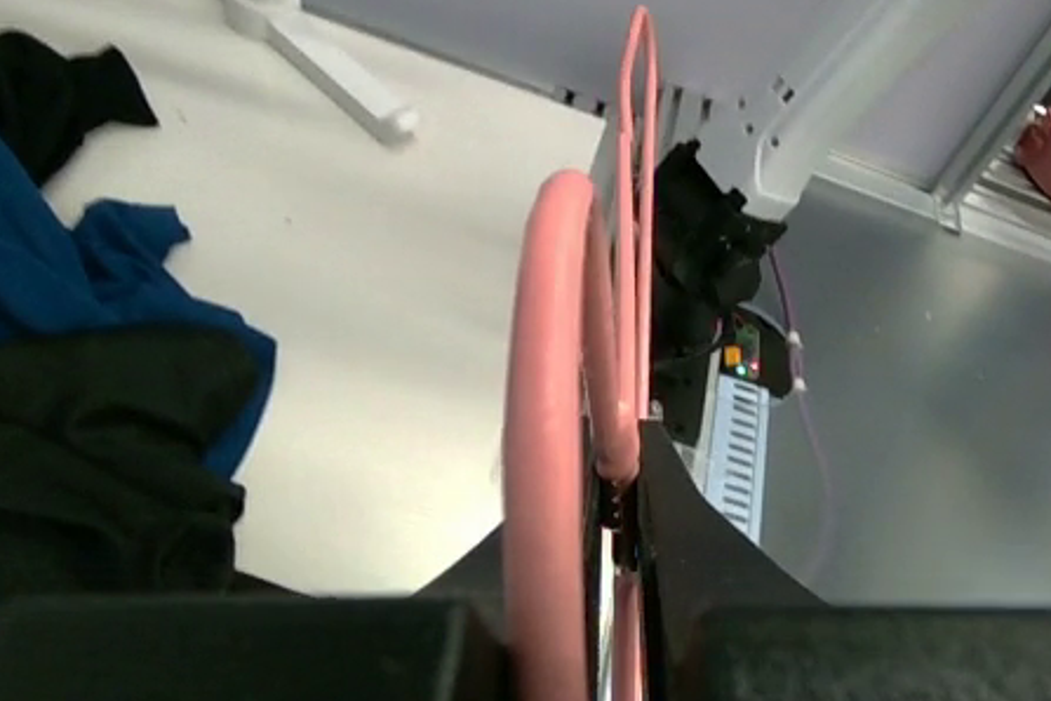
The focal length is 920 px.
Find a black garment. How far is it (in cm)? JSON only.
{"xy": [43, 97], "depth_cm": 57.7}
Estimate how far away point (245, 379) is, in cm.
50.8
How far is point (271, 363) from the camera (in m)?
0.538
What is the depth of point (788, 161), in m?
0.526
